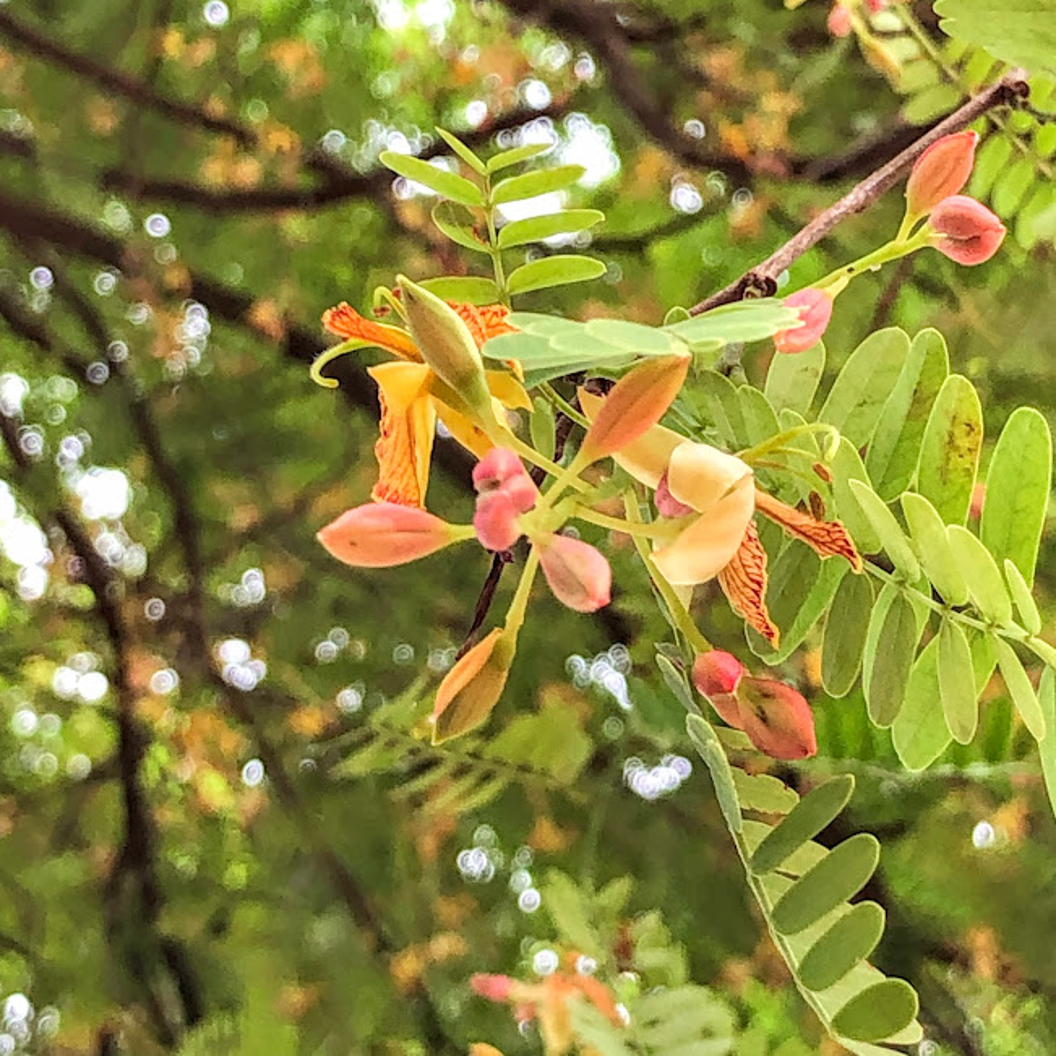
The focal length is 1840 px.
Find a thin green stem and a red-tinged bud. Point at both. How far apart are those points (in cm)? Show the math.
Thin green stem: pixel (664, 584), depth ≈ 16.4 cm
Red-tinged bud: pixel (386, 536), depth ≈ 16.2 cm
Difference across the image ≈ 2.5 cm
Depth difference = 16.4 − 16.2 = 0.2 cm
Total distance = √(difference across the image² + depth difference²) = √(2.5² + 0.2²) = 2.5 cm
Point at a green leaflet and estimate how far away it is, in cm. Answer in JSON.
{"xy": [907, 416], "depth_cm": 17.8}
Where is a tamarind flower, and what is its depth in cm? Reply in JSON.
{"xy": [719, 519], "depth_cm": 15.1}
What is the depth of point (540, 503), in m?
0.156
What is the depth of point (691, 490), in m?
0.153
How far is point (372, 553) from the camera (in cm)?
16.2
